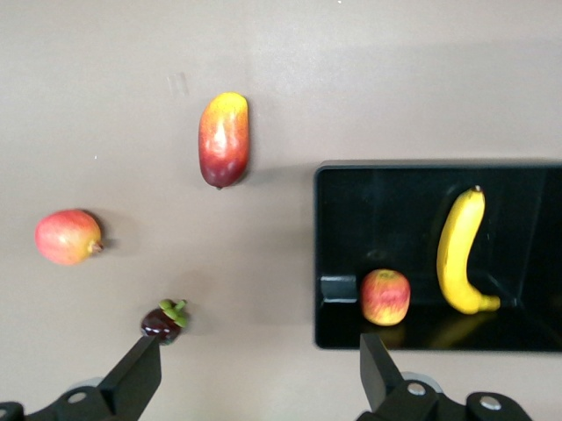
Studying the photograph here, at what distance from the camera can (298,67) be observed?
0.43 metres

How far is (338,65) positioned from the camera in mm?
427

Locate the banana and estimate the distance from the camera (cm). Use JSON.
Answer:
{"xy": [462, 252], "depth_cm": 45.3}

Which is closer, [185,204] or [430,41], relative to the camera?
[430,41]

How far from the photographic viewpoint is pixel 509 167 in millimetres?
447

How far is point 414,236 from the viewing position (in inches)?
19.26

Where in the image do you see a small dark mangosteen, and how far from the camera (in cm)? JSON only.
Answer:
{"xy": [165, 321], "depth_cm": 51.6}

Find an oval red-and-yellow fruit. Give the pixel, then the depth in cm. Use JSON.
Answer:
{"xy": [223, 140], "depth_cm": 41.3}

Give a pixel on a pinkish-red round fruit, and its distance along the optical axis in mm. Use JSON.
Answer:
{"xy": [68, 237], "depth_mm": 458}

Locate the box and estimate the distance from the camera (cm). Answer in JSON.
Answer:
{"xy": [421, 167], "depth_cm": 42.4}

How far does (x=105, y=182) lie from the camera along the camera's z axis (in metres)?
0.50

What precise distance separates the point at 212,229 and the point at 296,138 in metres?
0.18

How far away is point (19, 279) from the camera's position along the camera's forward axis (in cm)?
56.2

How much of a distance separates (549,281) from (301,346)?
36.8cm

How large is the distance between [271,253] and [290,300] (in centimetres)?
8.4

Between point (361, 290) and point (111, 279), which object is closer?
point (361, 290)

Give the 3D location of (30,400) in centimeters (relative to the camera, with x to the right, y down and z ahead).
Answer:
(-48.3, 35.5, 64.5)

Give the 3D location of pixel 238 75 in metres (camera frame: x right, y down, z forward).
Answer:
(-0.059, -0.179, 0.439)

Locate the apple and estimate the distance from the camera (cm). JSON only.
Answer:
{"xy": [385, 296], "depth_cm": 45.9}

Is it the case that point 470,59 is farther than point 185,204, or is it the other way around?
point 185,204

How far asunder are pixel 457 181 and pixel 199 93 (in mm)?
366

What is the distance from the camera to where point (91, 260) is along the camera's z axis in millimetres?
540

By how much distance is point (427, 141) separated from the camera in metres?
0.45
